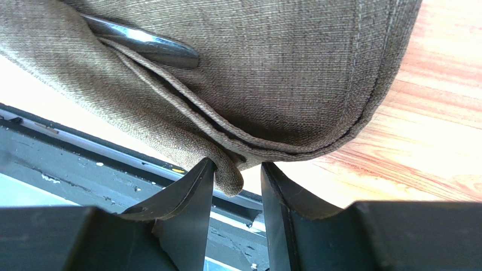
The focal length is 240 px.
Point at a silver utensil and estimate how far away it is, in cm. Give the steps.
Pixel: (150, 44)
Endpoints: (90, 26), (198, 62)
Size in the image = sqrt((198 - 90)**2 + (62 - 26)**2) = 114 px
Actual size ~ 6.0 cm
Distance = focal length * actual size / size in the image = 240 * 6.0 / 114 = 12.6 cm
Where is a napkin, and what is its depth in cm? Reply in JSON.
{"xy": [271, 67], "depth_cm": 11.2}
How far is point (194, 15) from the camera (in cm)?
10.8
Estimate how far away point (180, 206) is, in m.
0.077
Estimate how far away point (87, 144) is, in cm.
23.8
